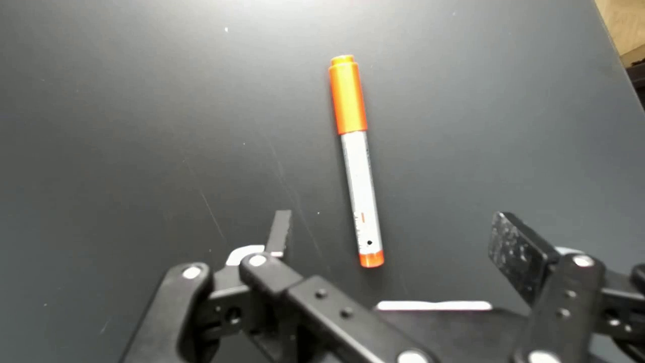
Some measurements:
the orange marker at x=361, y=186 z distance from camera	0.242 metres
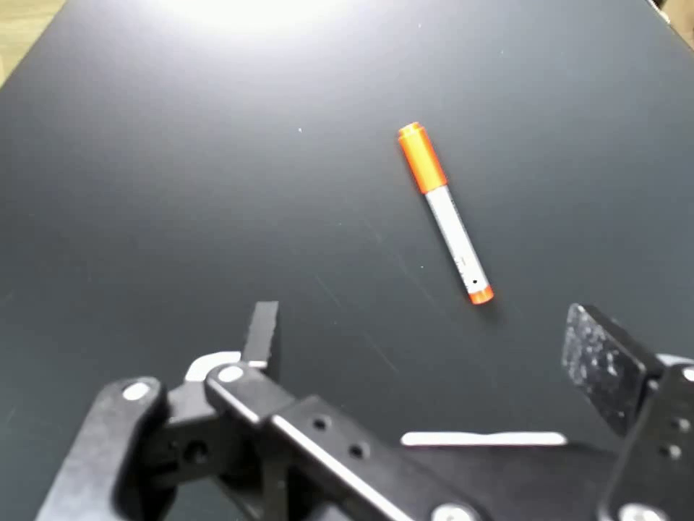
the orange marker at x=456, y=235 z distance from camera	0.385 metres
